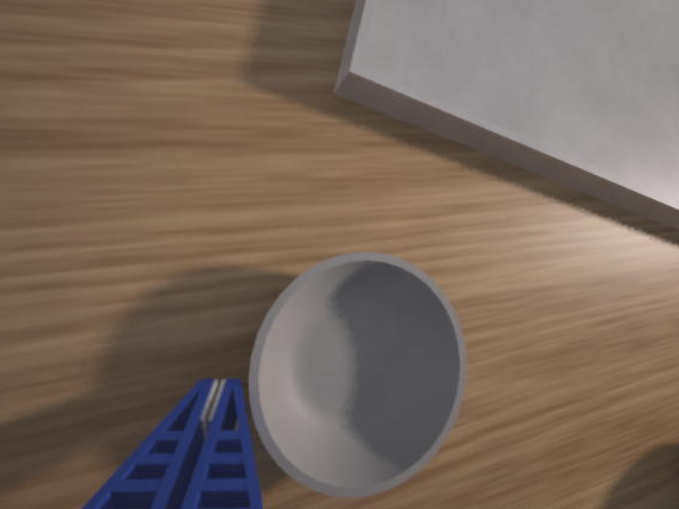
| the tray near 570,52 depth (from camera) (cm) | 19.2 |
| the bowl near 357,374 depth (from camera) (cm) | 14.2 |
| pixel 187,113 depth (from camera) (cm) | 12.7 |
| pixel 287,506 depth (from camera) (cm) | 13.5 |
